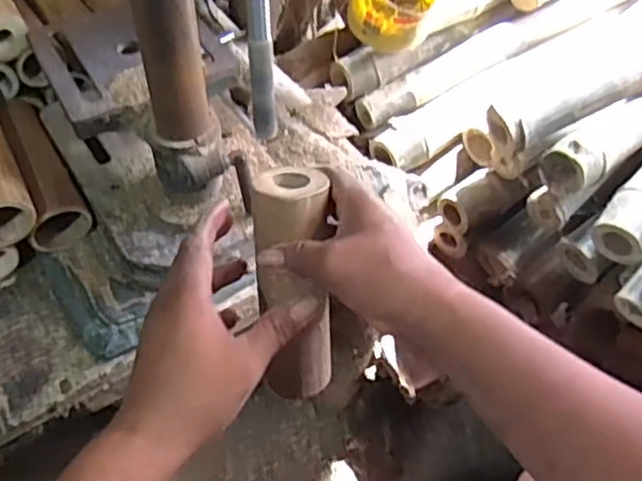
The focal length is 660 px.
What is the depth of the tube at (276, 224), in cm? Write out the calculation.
Endpoints: (290, 167), (292, 399)
Actual size ≈ 17.3 cm
Size in pixels = √((292 - 290)² + (399 - 167)²) = 232 px
Depth = focal length · actual size / size in pixels = 660 · 17.3 / 232 = 49.2 cm
